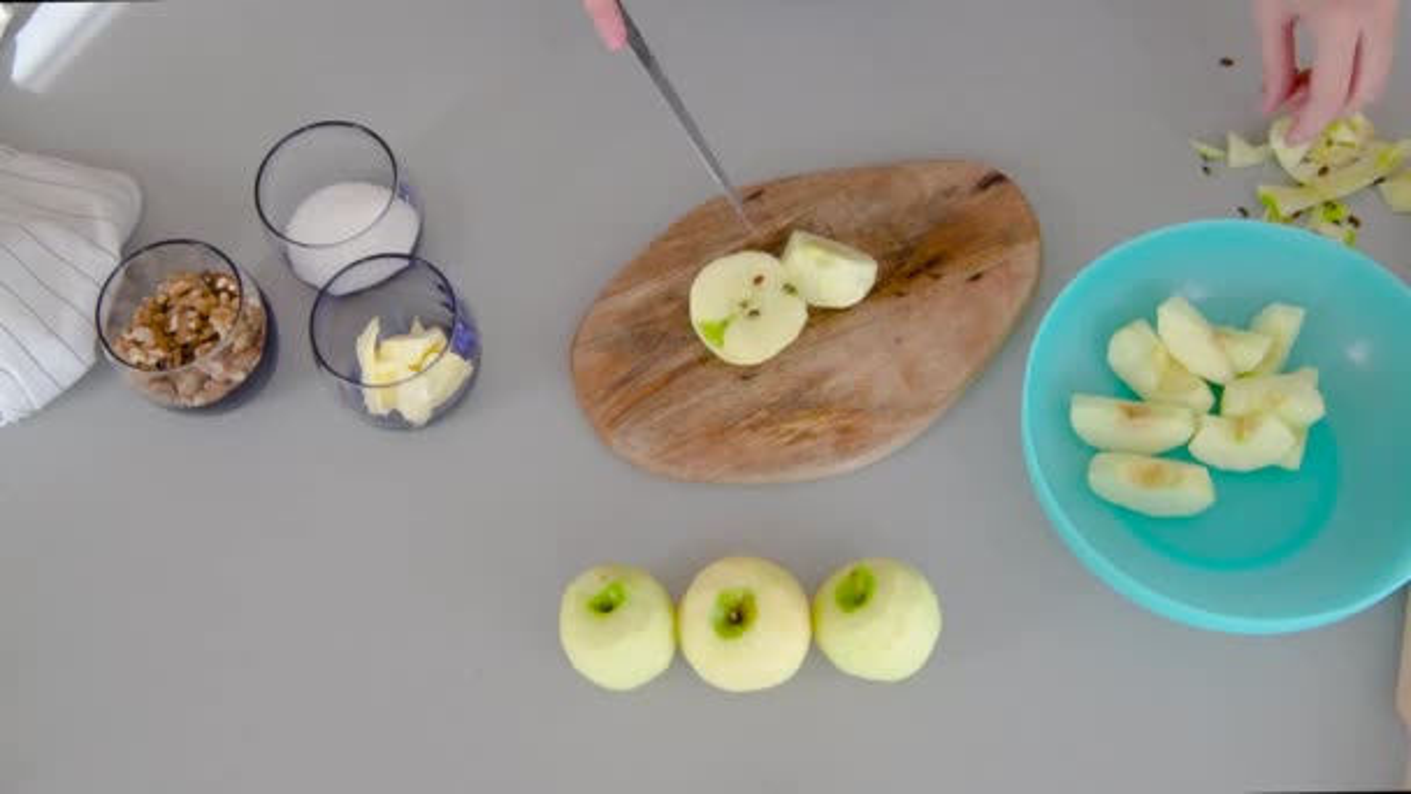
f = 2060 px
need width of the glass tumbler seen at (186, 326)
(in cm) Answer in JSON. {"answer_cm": 8.6}
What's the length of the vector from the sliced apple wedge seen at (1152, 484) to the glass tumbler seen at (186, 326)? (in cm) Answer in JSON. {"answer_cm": 51.3}
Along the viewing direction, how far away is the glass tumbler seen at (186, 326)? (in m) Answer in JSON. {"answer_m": 1.107}
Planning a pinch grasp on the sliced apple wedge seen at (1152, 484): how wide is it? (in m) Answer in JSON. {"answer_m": 0.028}
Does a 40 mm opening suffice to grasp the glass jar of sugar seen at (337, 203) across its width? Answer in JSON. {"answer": false}
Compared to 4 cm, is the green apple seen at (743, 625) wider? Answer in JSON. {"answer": true}
